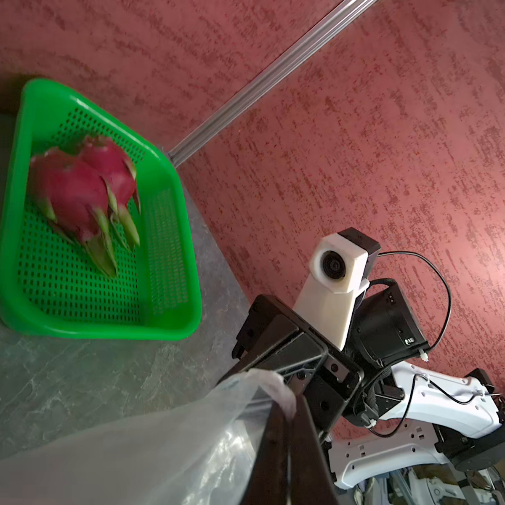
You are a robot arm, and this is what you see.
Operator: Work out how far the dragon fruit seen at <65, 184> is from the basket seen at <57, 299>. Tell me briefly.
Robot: Looks like 144 mm.
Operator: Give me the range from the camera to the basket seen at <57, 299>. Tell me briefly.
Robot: Around 381 mm.
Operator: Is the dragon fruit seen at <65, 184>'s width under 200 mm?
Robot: Yes.
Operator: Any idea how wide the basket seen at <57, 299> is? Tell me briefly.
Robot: Best guess: 284 mm.
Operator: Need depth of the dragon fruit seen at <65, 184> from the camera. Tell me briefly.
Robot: The camera is 379 mm from the dragon fruit seen at <65, 184>.
